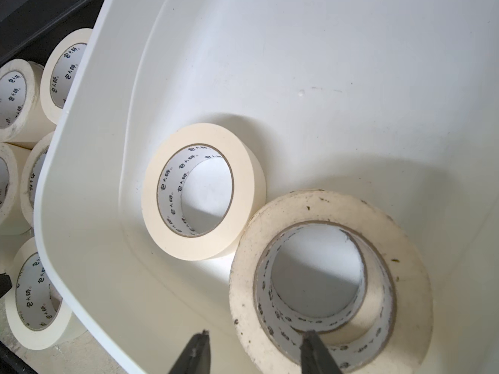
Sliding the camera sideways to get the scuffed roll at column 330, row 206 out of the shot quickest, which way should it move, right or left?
left
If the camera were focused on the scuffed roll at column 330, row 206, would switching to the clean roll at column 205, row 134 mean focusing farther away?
yes
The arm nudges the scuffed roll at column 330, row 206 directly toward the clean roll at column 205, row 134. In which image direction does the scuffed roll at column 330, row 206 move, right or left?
left
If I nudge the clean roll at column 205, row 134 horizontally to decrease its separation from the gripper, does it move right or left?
right
